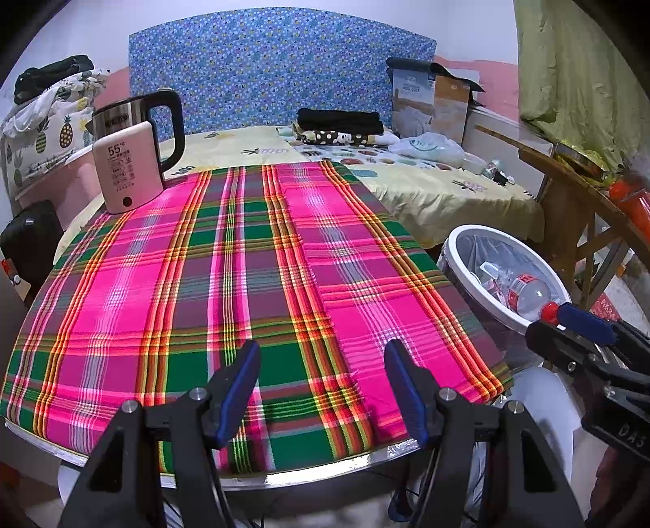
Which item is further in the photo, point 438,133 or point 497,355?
point 438,133

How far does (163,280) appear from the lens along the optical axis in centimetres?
23.6

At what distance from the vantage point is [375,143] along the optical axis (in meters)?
1.09

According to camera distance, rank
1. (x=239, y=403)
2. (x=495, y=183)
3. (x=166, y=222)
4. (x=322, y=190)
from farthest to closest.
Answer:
(x=495, y=183)
(x=322, y=190)
(x=166, y=222)
(x=239, y=403)

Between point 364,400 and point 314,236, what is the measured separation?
210 mm

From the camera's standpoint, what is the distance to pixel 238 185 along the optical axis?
16.85 inches

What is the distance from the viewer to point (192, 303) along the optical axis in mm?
217

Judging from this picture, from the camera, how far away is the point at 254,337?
0.20 metres

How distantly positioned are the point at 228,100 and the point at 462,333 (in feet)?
4.99

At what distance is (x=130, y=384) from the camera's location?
14.4 centimetres

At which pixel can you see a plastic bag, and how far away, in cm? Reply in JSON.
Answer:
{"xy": [431, 146], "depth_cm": 98.3}

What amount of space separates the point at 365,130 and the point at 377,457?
4.155 ft

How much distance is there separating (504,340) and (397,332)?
16.3 centimetres

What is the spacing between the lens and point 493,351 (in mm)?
196

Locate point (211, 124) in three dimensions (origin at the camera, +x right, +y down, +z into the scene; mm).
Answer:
(-633, -895, 1143)

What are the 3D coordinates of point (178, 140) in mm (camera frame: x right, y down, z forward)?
(-280, -273, 375)

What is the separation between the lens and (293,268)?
0.26 meters

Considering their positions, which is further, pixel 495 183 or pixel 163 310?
pixel 495 183

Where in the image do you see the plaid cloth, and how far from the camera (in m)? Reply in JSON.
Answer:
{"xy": [244, 276], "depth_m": 0.249}
